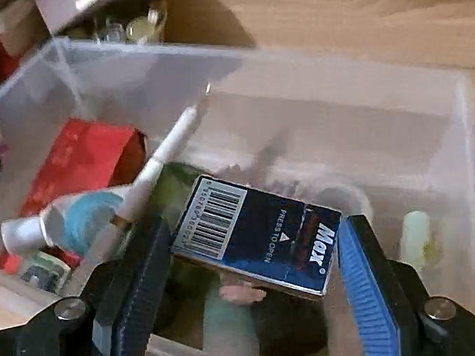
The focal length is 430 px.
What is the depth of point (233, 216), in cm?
12.4
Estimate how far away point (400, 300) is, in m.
0.08
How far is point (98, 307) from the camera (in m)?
0.08
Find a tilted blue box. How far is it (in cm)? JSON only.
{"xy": [259, 234], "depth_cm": 12.1}
